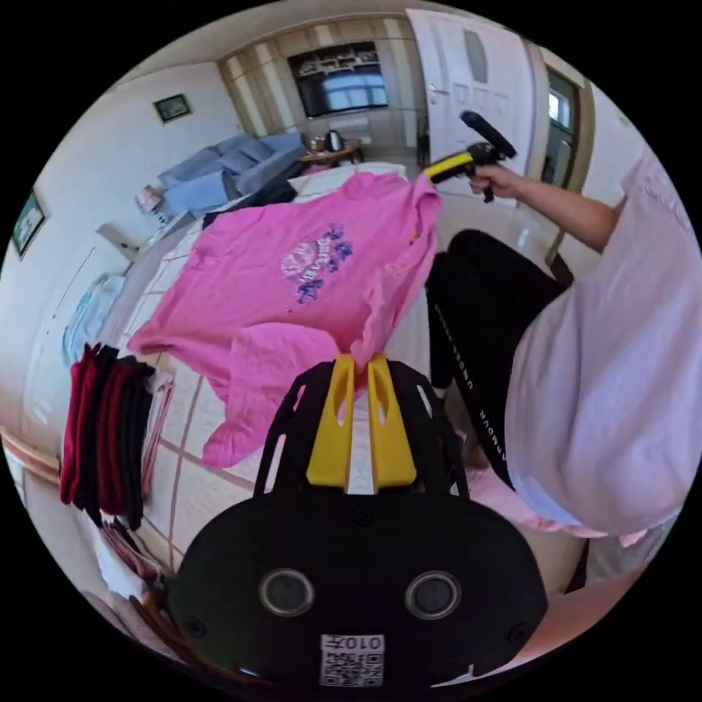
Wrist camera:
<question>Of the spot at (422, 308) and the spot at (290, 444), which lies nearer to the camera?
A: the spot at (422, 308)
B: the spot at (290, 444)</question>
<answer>B: the spot at (290, 444)</answer>
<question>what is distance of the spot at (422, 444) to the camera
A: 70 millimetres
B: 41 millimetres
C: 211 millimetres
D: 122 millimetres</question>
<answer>A: 70 millimetres</answer>
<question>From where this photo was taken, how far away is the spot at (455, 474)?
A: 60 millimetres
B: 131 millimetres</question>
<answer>A: 60 millimetres</answer>
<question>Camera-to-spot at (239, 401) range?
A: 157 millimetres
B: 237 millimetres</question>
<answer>B: 237 millimetres</answer>
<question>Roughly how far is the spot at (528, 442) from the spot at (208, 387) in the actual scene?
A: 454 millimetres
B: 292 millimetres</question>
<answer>A: 454 millimetres</answer>
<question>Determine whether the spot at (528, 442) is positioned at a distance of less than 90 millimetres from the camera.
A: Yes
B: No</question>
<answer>B: No</answer>
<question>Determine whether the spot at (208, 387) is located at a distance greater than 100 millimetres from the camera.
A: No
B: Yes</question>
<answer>B: Yes</answer>
